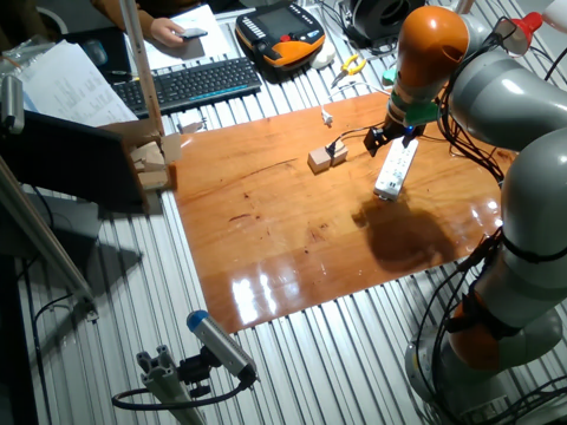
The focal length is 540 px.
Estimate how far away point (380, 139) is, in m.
1.271
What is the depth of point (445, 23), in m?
0.947
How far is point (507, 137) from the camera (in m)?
0.845
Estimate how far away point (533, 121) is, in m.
0.815
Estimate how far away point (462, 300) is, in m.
0.977
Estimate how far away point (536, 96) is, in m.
0.811
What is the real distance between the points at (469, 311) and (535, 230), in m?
0.257
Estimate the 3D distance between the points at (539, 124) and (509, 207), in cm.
15.3
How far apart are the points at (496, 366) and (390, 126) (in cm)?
55.7
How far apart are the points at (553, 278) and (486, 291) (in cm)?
12.9
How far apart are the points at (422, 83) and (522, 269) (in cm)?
40.9
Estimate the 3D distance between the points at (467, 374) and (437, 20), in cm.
64.6
